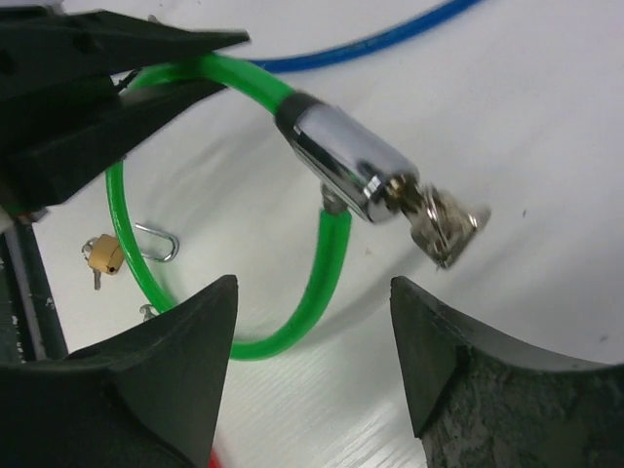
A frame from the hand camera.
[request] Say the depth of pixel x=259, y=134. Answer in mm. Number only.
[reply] 316
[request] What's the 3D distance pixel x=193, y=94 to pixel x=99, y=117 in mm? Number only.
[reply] 45
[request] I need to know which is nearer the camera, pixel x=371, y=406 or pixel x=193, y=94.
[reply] pixel x=193, y=94
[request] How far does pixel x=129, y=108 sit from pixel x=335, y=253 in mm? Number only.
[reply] 109
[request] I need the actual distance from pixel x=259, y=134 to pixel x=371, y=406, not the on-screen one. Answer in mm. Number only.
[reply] 222
